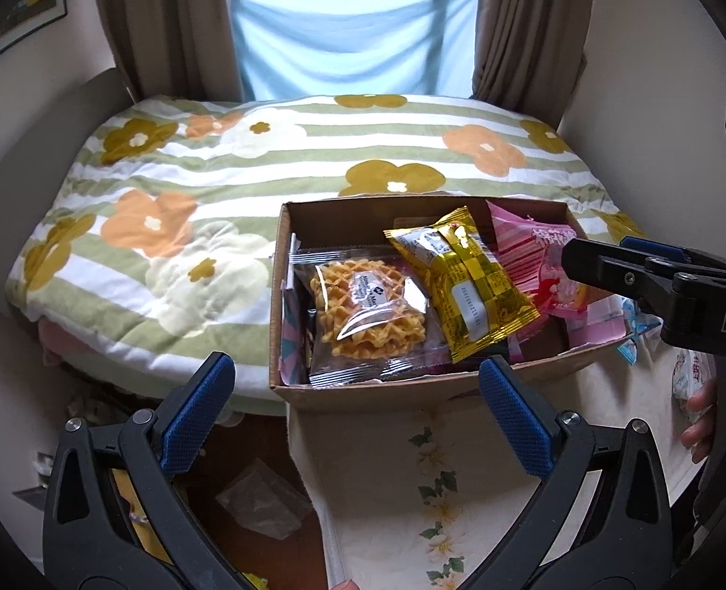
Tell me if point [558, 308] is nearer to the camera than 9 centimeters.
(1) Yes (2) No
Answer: (2)
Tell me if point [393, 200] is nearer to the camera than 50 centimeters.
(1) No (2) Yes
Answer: (2)
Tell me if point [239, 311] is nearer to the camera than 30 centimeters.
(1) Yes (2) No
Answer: (2)
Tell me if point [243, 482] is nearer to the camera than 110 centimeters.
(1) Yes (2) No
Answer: (1)
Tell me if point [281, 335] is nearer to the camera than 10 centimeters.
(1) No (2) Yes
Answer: (1)
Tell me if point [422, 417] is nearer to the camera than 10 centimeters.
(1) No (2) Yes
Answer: (1)
